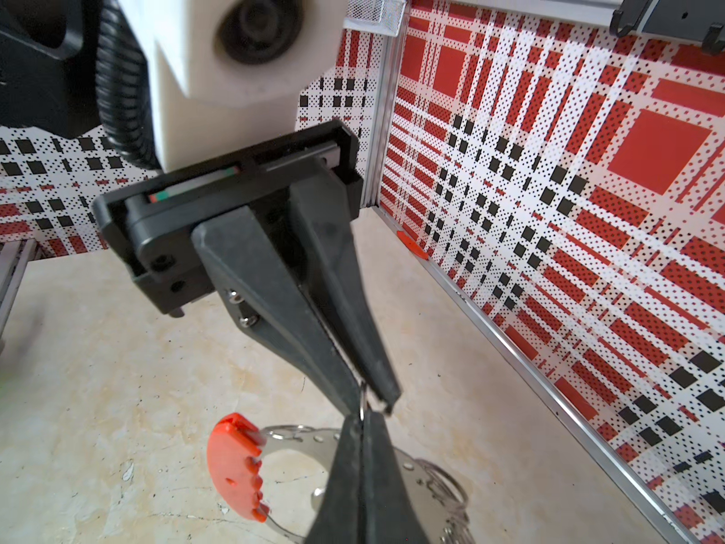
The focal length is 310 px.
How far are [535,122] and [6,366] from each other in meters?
0.814

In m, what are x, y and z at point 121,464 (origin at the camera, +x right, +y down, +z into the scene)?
(-0.274, 0.205, 0.350)

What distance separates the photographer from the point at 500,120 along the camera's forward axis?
513 millimetres

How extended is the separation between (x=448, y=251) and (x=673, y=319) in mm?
384

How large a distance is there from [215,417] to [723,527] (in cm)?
65.3

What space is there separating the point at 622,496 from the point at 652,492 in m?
0.063

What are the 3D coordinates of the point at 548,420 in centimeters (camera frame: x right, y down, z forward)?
(28.1, 20.9, 46.4)

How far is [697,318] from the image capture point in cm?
35.9

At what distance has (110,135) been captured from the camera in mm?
101

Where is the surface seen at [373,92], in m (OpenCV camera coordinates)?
(0.026, -0.401, 0.720)

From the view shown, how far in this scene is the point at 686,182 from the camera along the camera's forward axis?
1.109 ft

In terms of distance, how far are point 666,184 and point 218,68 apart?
48.5 centimetres

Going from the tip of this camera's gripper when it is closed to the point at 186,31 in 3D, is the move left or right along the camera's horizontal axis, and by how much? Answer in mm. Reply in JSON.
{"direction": "left", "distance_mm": 30}

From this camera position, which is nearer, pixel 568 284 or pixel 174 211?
pixel 174 211

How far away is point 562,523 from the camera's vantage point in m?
0.372

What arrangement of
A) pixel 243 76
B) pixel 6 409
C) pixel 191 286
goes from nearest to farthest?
pixel 243 76
pixel 191 286
pixel 6 409

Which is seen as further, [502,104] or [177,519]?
[502,104]

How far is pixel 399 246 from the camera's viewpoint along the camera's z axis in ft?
2.379

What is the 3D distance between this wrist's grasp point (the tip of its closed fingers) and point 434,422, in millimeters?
388

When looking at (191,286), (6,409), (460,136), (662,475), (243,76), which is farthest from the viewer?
(460,136)

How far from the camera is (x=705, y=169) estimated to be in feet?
1.061

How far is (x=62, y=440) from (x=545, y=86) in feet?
2.493

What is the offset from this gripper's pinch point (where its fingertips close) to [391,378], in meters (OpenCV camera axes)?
(0.011, -0.014, 0.012)

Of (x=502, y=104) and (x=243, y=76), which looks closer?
(x=243, y=76)

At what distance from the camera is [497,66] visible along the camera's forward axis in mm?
495

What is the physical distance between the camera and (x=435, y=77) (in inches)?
24.01

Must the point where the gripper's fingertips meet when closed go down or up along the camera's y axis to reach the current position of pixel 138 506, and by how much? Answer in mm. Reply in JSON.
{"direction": "down", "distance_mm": 184}
